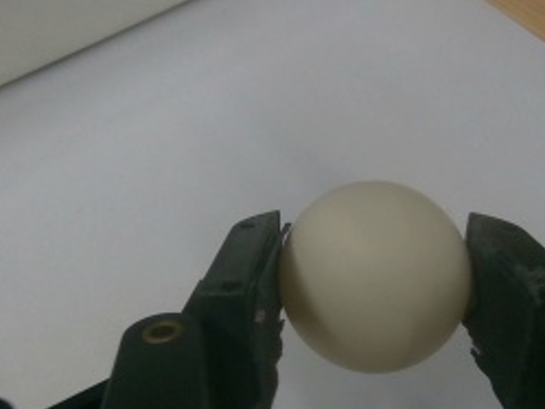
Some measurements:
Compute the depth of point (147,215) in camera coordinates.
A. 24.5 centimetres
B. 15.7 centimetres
A
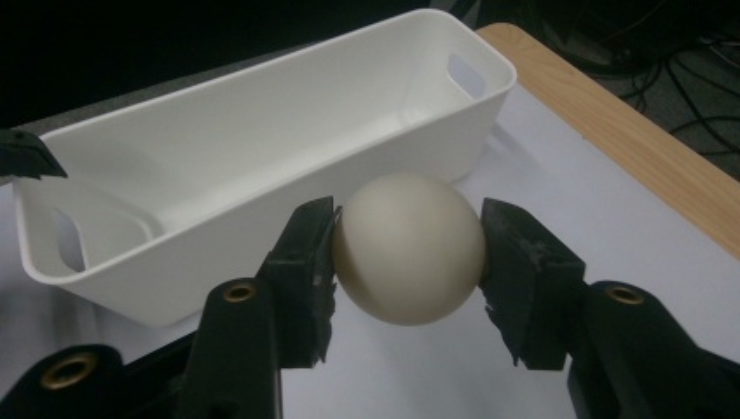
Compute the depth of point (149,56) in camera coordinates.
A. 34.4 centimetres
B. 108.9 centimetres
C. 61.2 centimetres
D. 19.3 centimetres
B
